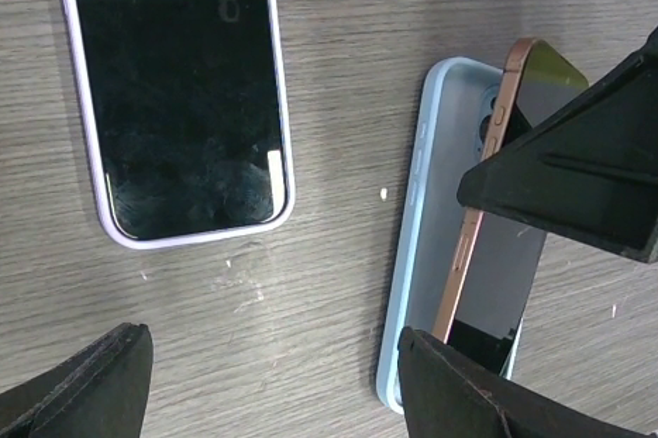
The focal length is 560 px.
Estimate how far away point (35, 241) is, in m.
0.195
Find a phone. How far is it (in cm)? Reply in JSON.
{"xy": [174, 14], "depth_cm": 19.4}
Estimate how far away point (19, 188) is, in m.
0.190
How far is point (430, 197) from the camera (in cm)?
25.7
